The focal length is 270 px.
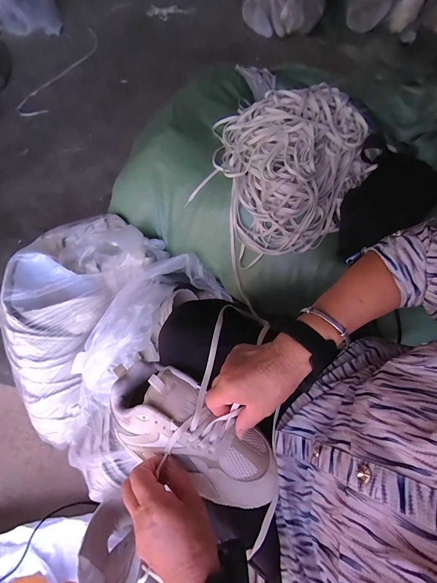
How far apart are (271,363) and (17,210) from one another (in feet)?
3.767

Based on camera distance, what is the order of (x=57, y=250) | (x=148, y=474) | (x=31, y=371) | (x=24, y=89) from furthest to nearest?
(x=24, y=89)
(x=57, y=250)
(x=31, y=371)
(x=148, y=474)

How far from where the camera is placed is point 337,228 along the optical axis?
1.868 feet

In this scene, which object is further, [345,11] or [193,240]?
[345,11]

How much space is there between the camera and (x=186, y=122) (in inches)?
27.78

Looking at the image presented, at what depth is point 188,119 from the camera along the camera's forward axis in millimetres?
713

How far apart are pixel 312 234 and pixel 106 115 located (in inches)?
48.73

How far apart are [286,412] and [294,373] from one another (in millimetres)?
101

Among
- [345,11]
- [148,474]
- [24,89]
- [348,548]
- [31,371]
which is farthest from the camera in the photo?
[345,11]

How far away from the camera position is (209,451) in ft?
1.054

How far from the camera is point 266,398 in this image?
0.286 m

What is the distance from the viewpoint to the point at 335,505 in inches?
9.71

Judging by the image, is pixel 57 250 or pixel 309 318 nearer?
pixel 309 318

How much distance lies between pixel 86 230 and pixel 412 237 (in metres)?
0.715

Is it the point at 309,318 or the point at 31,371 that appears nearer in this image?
the point at 309,318

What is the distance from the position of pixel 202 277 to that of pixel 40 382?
1.404 feet

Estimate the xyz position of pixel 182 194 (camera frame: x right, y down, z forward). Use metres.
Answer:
(-0.084, -0.228, 0.633)

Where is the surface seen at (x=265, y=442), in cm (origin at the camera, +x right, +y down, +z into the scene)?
(6.0, 19.1, 33.9)

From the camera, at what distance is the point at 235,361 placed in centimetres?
30.7

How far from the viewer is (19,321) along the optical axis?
568 mm

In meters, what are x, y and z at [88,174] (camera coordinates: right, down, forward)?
(-0.540, -0.486, 1.111)

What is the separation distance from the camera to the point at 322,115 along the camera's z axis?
1.810 feet

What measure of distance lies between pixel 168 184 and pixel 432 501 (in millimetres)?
666
